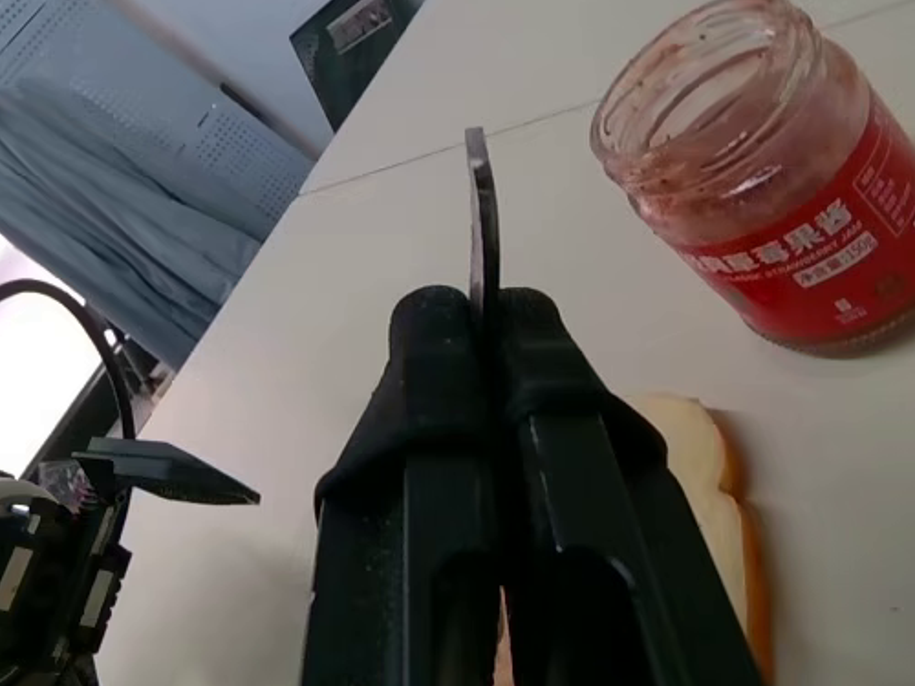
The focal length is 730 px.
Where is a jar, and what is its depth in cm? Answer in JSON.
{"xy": [775, 183], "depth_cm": 15.4}
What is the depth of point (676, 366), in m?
0.226
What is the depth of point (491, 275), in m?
0.087
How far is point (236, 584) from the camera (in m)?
0.357
